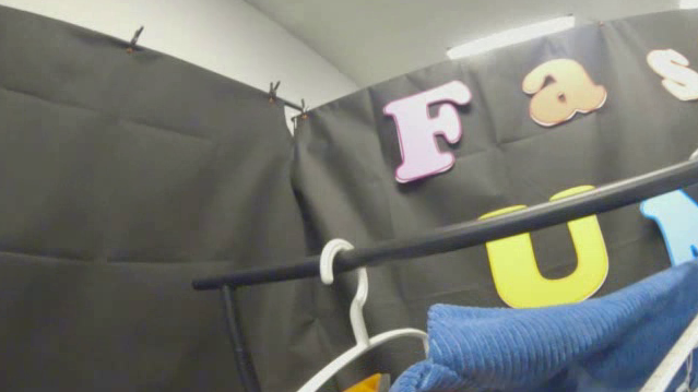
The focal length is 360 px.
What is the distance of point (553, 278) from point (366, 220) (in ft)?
1.84

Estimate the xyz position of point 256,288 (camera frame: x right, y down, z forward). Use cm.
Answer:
(-26.1, 28.8, 90.9)

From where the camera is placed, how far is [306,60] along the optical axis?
7.803 feet

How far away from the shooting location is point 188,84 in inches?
39.48

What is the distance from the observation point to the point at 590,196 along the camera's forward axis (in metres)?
0.18

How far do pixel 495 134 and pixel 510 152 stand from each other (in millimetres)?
81

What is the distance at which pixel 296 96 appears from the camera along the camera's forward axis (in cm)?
147.9

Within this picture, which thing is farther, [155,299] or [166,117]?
[166,117]

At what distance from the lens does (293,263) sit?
29.4 cm

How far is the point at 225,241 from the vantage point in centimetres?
91.1

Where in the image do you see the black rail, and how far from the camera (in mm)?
[522, 214], 204 mm

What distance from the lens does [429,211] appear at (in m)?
0.96

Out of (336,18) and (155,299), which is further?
(336,18)

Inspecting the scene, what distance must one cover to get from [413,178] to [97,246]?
87.1 centimetres

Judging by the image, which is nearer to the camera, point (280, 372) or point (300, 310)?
point (280, 372)

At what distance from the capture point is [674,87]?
643 millimetres

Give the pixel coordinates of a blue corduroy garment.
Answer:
(566,340)

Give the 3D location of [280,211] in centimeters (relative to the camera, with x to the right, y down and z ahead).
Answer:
(-22.4, 5.6, 111.3)

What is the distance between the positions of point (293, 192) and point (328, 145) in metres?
0.22
